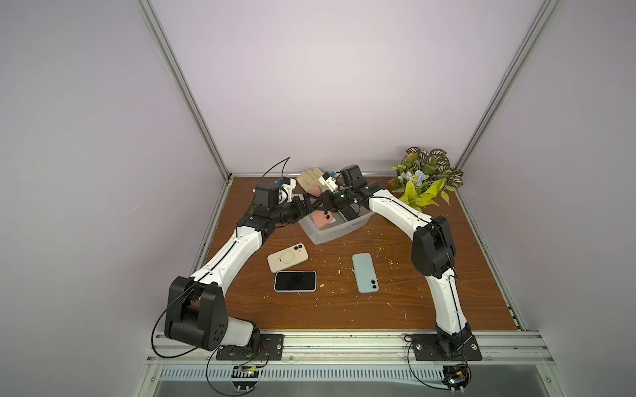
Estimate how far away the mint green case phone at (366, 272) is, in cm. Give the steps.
Actual size ≈ 14.8 cm
Edge pixels: (362, 253), (369, 292)
Size in pixels = √((369 − 362)² + (292 − 253)²) = 40 px
Focal length ≈ 240 px
Depth = focal length × actual size / size in pixels = 240 × 14.8 / 40 = 88.8 cm
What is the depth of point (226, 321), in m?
0.472
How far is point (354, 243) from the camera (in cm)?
99.0
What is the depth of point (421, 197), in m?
0.848
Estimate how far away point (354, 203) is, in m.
0.744
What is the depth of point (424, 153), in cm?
96.1
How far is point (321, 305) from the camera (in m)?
0.834
